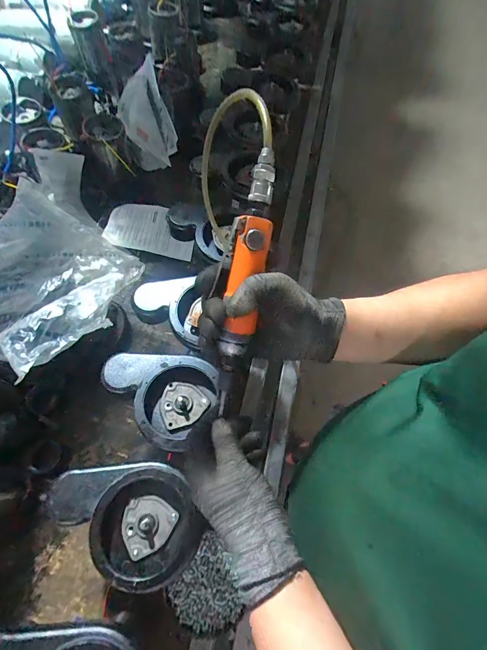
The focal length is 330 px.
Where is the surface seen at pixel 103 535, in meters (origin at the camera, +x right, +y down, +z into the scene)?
(-0.171, 0.258, 0.401)

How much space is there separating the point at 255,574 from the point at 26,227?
0.53m

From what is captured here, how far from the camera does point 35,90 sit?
36.06 inches

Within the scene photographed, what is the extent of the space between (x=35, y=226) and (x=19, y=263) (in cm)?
7.1

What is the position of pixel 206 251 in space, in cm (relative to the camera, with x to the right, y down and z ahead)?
(-6.5, -13.1, 58.2)

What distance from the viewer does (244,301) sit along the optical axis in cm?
30.2

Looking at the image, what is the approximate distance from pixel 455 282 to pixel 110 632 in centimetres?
56.3

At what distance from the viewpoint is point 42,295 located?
0.51 meters

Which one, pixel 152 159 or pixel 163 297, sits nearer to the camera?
pixel 163 297

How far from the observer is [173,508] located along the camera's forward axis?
429 mm

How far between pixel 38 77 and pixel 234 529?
1.22 metres

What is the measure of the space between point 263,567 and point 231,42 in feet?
5.50

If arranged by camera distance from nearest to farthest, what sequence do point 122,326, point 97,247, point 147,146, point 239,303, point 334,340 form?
point 239,303 → point 334,340 → point 97,247 → point 122,326 → point 147,146

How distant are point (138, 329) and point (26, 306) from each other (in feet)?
0.75

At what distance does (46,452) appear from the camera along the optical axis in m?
0.57

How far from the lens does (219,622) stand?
48.1 centimetres

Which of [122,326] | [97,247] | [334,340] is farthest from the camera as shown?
[122,326]

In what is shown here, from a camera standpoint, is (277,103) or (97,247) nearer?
(97,247)

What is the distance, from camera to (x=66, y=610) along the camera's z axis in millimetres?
515

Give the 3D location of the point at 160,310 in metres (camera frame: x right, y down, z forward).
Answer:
(-0.136, -0.025, 0.537)

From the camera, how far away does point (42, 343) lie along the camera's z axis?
0.46 metres

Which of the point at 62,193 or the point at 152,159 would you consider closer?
the point at 62,193

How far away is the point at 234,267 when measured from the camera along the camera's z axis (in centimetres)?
32.8
